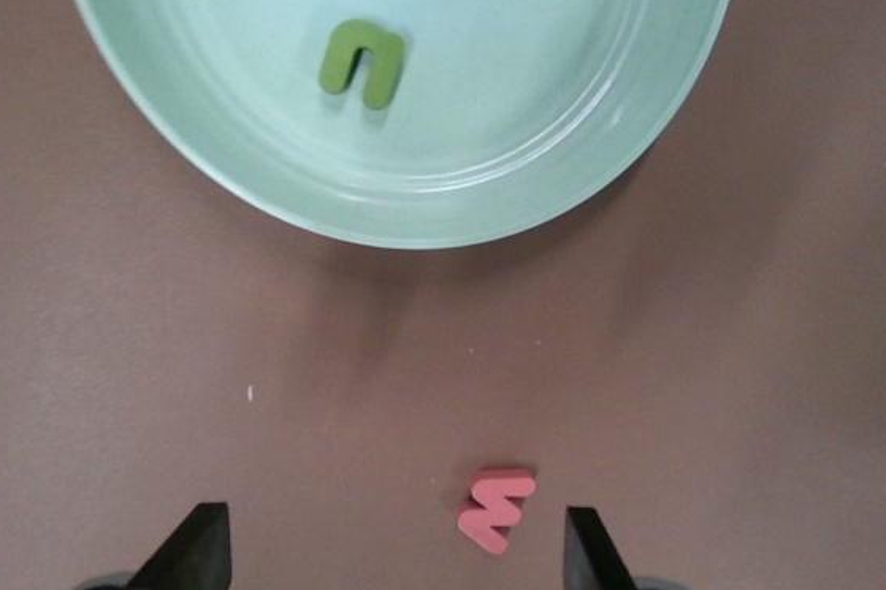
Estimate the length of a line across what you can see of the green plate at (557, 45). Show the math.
Actual size ≈ 17.1 cm
Edge pixels: (122, 83), (691, 83)
Apparent size = 691 - 122 = 569 px
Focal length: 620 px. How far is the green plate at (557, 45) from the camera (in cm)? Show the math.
Depth = focal length × actual size / apparent size = 620 × 17.1 / 569 = 18.6 cm
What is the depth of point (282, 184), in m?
0.19
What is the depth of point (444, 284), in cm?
22.6
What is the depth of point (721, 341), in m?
0.25
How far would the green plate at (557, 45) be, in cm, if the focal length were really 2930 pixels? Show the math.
Depth = focal length × actual size / apparent size = 2930 × 17.1 / 569 = 88.1 cm
